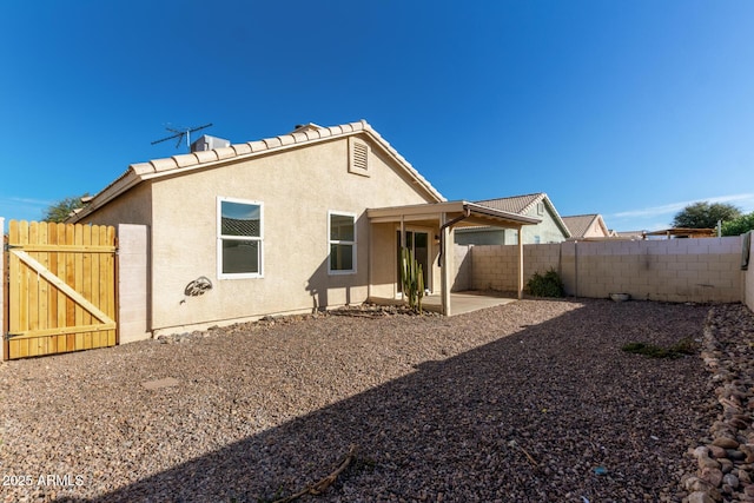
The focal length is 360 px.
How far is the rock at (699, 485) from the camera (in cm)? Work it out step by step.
Opposite edges: (684, 486), (711, 486)
Real size ≈ 15.6 cm
Apparent size = 711 − 684 = 27 px
Depth = focal length × real size / apparent size = 360 × 15.6 / 27 = 208.0 cm
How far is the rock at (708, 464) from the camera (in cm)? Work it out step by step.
Opposite edges: (697, 463), (720, 464)
Real size ≈ 14.8 cm
Apparent size = √((720 − 697)² + (464 − 463)²) = 23 px
Depth = focal length × real size / apparent size = 360 × 14.8 / 23 = 231.7 cm
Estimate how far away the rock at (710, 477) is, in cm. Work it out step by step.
Opposite edges: (701, 476), (723, 476)
Real size ≈ 13.3 cm
Apparent size = 723 − 701 = 22 px
Depth = focal length × real size / apparent size = 360 × 13.3 / 22 = 217.6 cm
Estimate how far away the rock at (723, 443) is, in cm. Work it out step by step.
Opposite edges: (713, 440), (738, 446)
Real size ≈ 18.1 cm
Apparent size = √((738 − 713)² + (446 − 440)²) = 26 px
Depth = focal length × real size / apparent size = 360 × 18.1 / 26 = 250.6 cm
